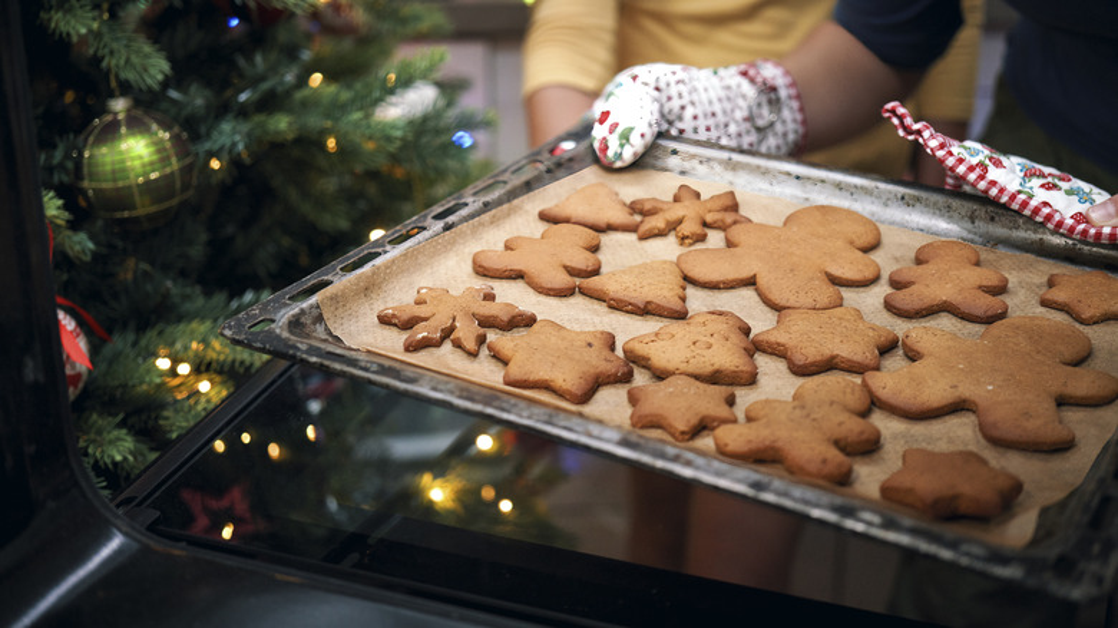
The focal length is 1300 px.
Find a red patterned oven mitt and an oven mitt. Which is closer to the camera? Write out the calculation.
Red patterned oven mitt: at (1011, 179), depth ≈ 77.0 cm
Oven mitt: at (698, 109), depth ≈ 89.6 cm
Depths: 77.0 < 89.6
Answer: red patterned oven mitt
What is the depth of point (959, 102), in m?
1.105
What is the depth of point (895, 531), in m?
0.547
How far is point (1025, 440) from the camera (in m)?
0.617
